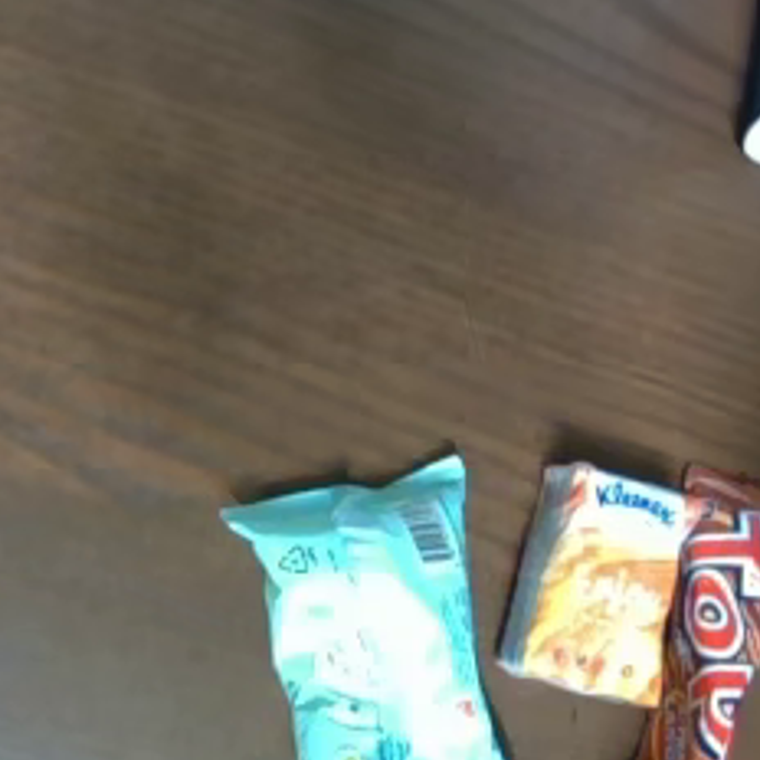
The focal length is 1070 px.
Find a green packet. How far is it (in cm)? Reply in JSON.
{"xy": [361, 548], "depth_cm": 33.5}
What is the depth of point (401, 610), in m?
0.331
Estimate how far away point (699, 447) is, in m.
0.394
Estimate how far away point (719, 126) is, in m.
0.402
